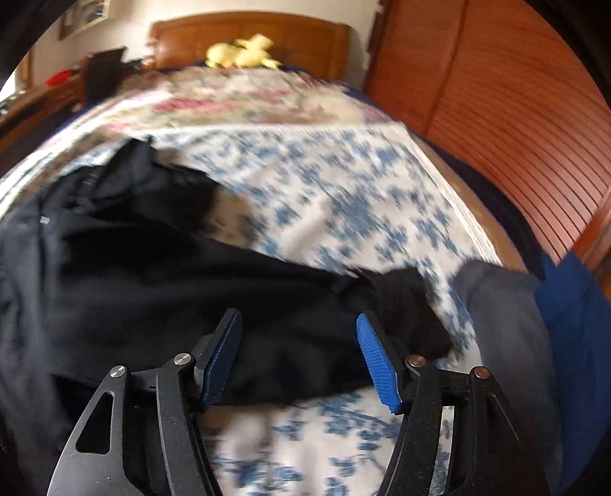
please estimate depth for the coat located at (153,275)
154 millimeters.
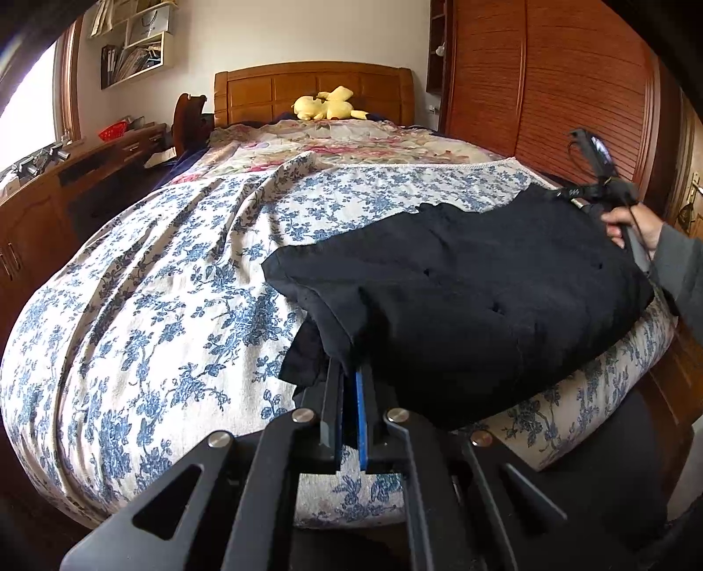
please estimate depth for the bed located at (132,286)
291 millimeters.
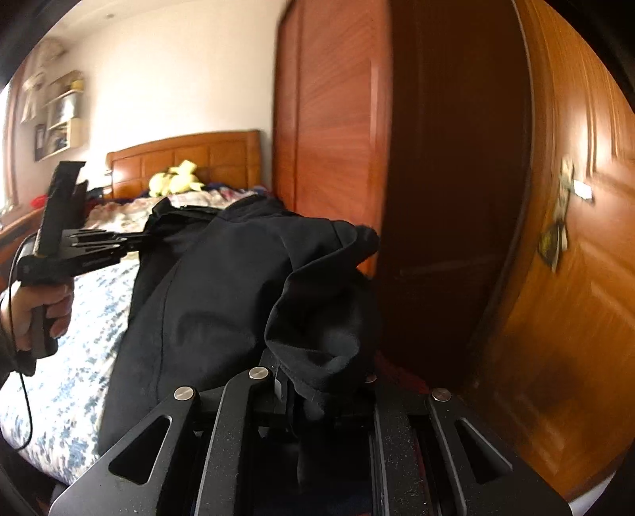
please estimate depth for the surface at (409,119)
336 millimeters.
